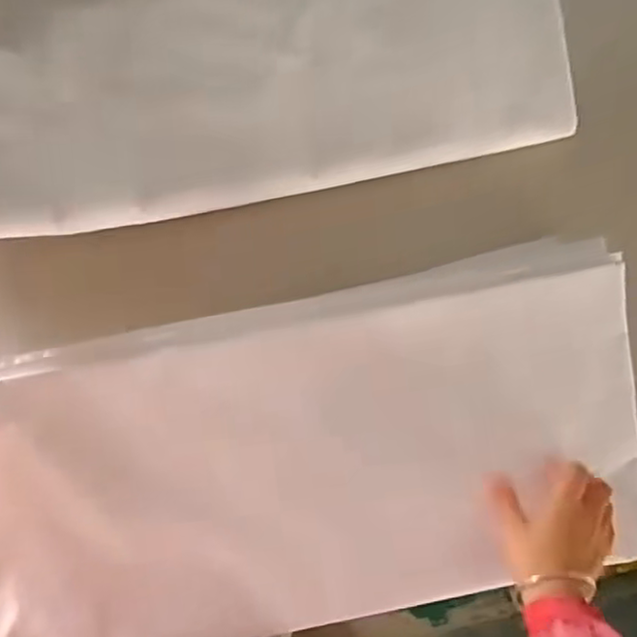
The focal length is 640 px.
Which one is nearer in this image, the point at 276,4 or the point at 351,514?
the point at 351,514

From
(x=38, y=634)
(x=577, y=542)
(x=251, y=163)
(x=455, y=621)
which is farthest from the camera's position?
(x=455, y=621)

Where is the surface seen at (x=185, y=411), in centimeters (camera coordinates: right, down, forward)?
(-11.7, 8.2, 54.6)

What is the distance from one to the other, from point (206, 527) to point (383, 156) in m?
0.378

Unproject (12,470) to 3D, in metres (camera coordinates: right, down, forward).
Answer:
(-0.260, 0.127, 0.495)

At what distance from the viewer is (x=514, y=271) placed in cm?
64.0

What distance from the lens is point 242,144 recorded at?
0.608 m

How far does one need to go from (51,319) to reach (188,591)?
0.299 meters

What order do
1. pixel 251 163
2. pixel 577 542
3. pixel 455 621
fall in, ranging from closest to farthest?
pixel 577 542, pixel 251 163, pixel 455 621

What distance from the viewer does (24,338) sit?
1.969 feet

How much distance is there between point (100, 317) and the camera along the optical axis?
0.639m

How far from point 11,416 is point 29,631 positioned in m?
0.190

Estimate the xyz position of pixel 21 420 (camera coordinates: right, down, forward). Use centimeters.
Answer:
(-25.1, 8.5, 50.1)

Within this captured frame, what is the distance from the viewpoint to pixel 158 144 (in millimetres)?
577

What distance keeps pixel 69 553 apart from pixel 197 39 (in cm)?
46.9

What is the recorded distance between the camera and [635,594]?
1397 millimetres

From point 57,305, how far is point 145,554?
262 millimetres

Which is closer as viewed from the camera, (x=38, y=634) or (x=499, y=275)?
(x=38, y=634)

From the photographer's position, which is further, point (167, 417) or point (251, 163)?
point (251, 163)

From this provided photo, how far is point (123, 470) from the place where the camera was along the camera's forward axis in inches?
21.07

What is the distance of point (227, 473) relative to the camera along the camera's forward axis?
0.550m

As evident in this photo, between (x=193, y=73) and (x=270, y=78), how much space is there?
0.071m

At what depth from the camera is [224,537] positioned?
546 millimetres
